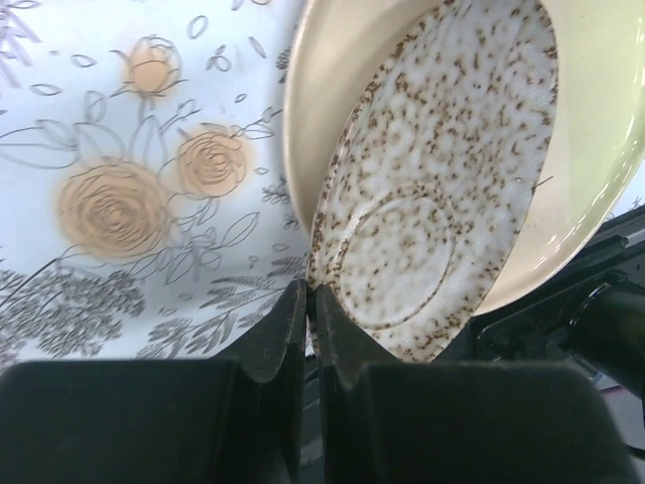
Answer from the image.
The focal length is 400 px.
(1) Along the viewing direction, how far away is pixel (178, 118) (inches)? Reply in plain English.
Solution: Pixel (178, 118) is at a depth of 5.8in.
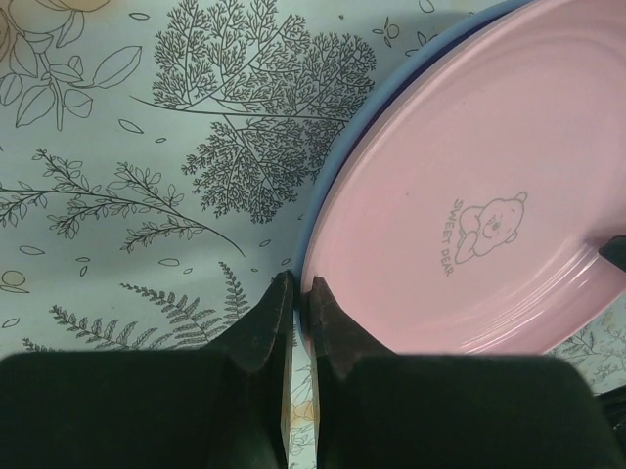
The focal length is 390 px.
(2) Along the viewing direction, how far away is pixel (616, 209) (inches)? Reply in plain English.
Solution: Pixel (616, 209) is at a depth of 7.7in.
